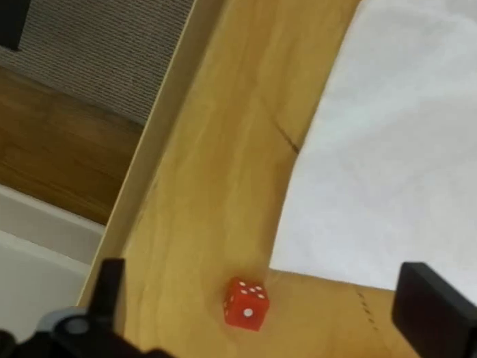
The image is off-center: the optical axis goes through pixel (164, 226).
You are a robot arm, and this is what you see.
**Give the 3D coordinates of the white serviette relative to the camera origin, in cm, with the axis convention x right, y down, z forward.**
(10.8, -2.7, 19.7)

**x, y, z in cm of the red die relative to the camera (x right, y down, z forward)?**
(3.4, 3.3, 21.0)

